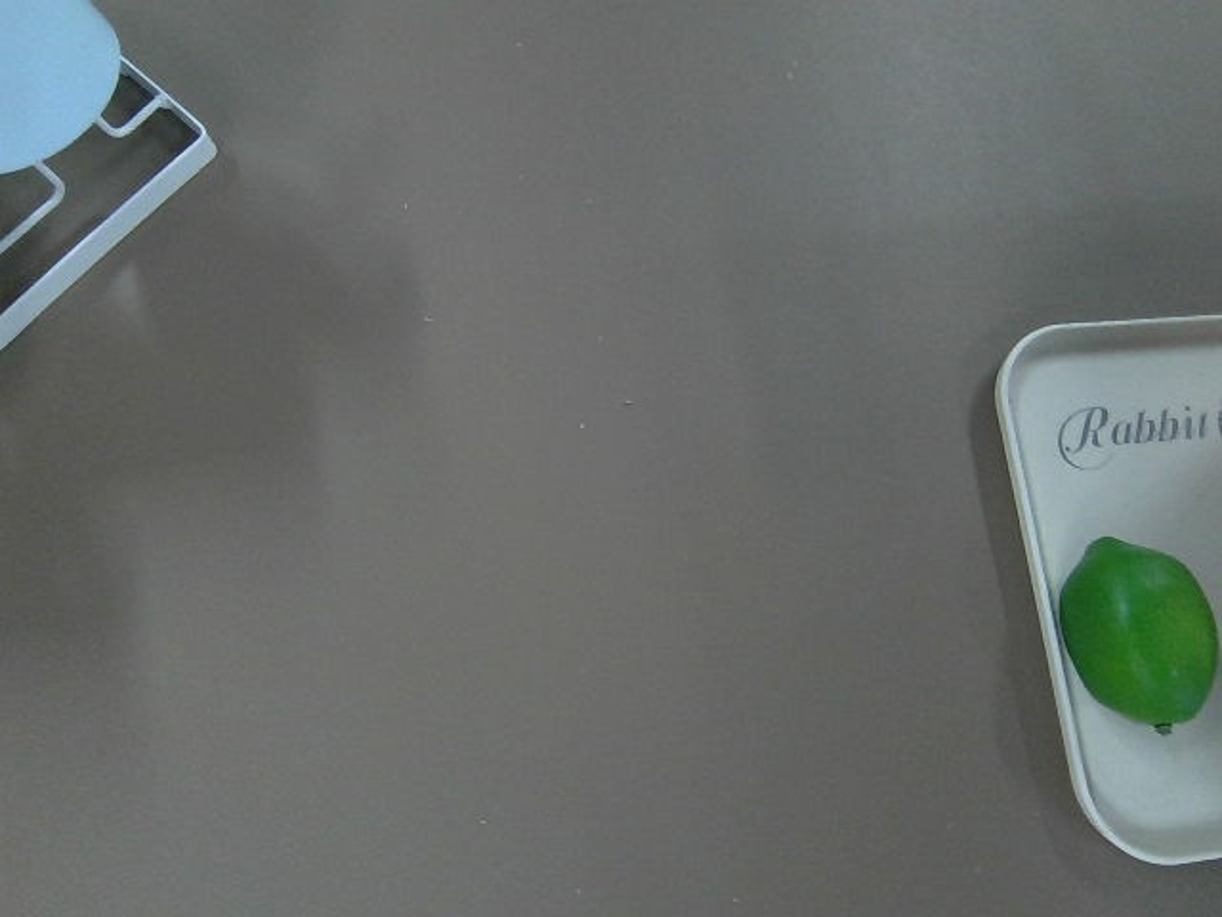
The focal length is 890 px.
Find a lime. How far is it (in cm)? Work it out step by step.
Location: (1138, 635)
Opposite edges: (1104, 705), (1176, 560)
Size in the image = sqrt((1176 - 1104)^2 + (705 - 560)^2) = 162 px
Physical size ≈ 6.1 cm
Distance = focal length * physical size / size in the image = 890 * 6.1 / 162 = 33.5 cm
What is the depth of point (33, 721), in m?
0.32
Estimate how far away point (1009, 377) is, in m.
0.39
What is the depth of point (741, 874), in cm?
33.6
